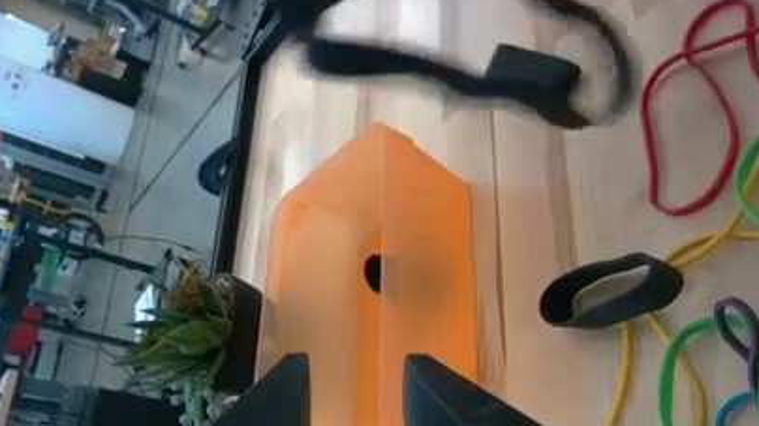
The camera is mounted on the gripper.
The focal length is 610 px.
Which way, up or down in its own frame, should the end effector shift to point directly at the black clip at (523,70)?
up
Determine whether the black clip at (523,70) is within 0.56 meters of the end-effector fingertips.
yes
